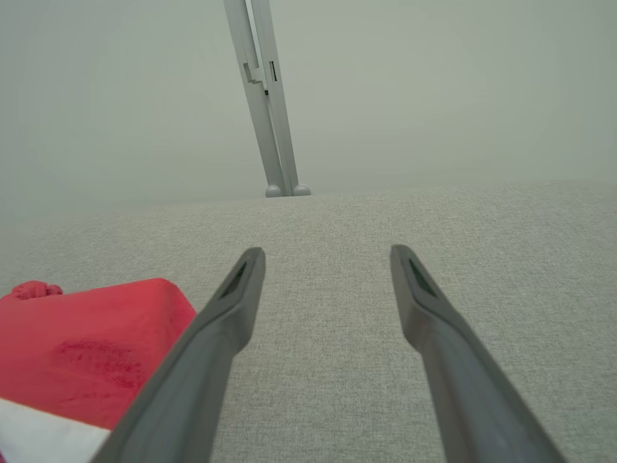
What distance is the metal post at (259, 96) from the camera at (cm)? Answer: Close to 63.7 cm.
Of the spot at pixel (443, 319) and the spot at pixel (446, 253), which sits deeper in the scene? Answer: The farther one is the spot at pixel (446, 253).
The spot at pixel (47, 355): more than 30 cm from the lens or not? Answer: No
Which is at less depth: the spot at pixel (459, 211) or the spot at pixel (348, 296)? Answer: That's the spot at pixel (348, 296).
